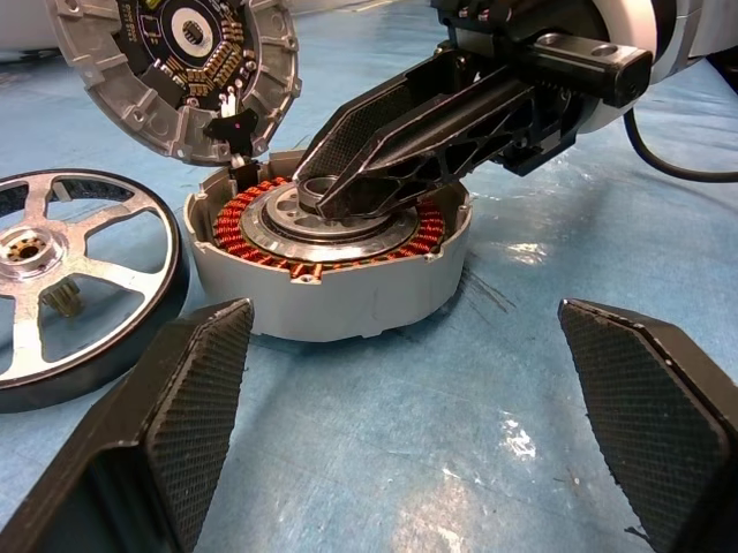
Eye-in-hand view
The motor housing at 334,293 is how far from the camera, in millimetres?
about 118 mm

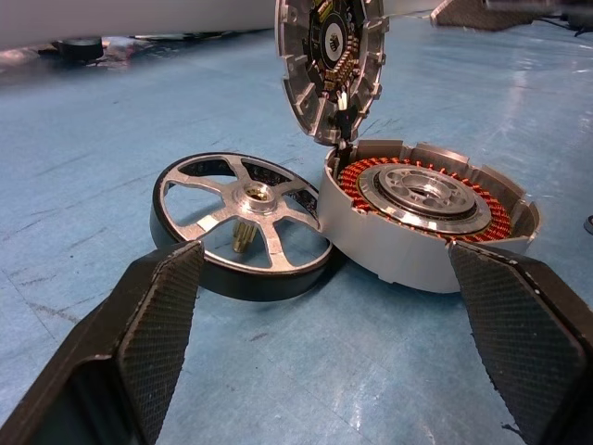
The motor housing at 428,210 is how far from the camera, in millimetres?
about 148 mm

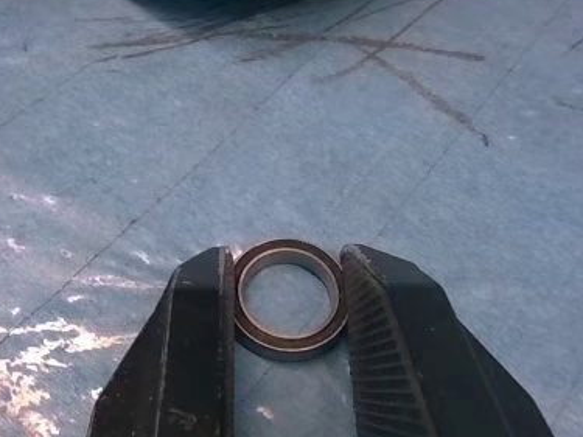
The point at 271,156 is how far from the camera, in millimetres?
about 123 mm

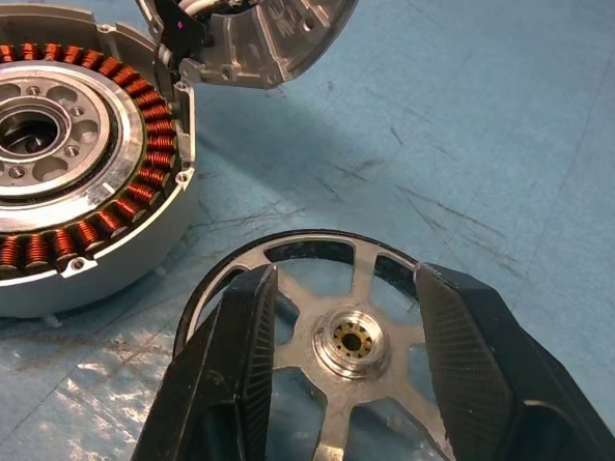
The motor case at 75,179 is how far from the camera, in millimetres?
about 107 mm

